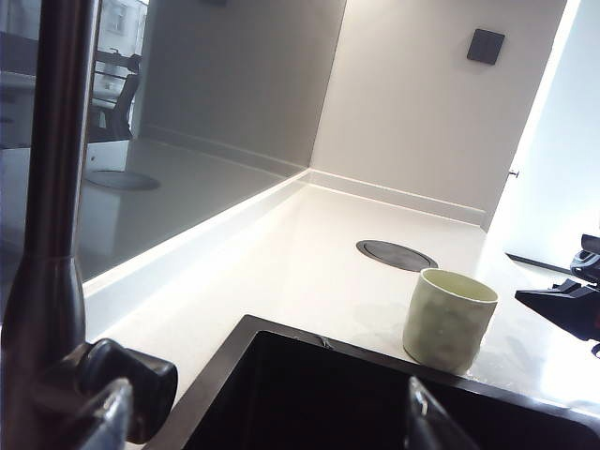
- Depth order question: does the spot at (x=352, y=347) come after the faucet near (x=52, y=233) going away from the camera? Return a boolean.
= True
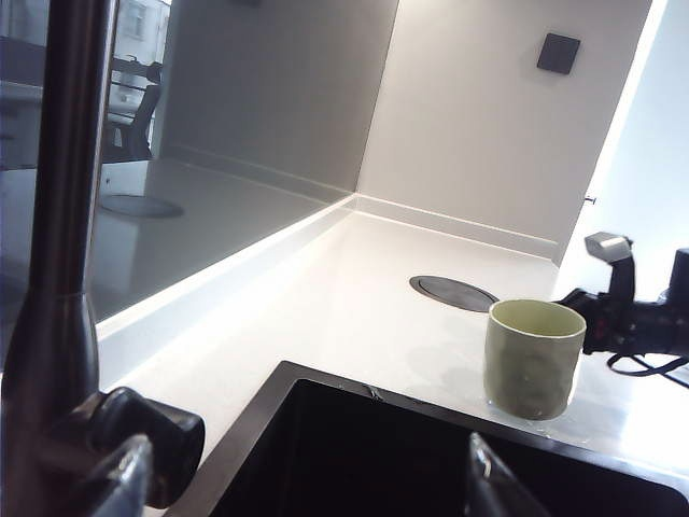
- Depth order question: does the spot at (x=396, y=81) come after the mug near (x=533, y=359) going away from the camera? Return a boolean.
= True
